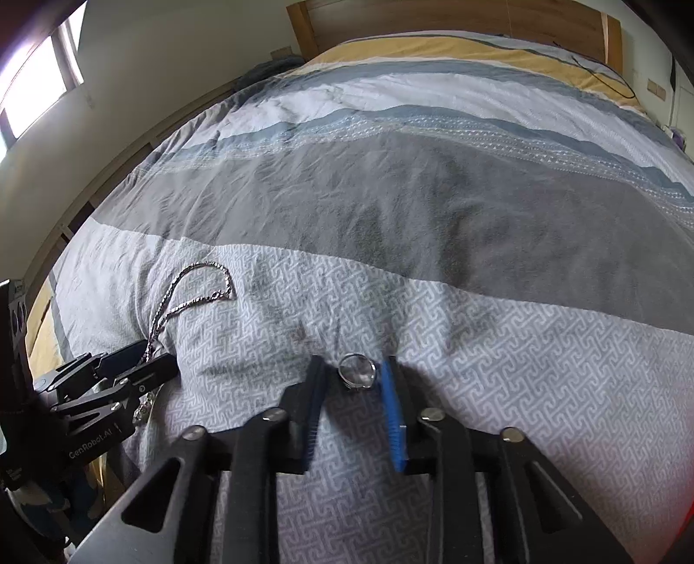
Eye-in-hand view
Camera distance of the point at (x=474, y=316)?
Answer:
Approximately 0.11 m.
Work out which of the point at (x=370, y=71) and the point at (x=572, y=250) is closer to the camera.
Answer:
The point at (x=572, y=250).
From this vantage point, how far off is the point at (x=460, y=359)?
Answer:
Approximately 0.10 m.
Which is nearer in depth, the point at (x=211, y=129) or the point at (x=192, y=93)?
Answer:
The point at (x=211, y=129).
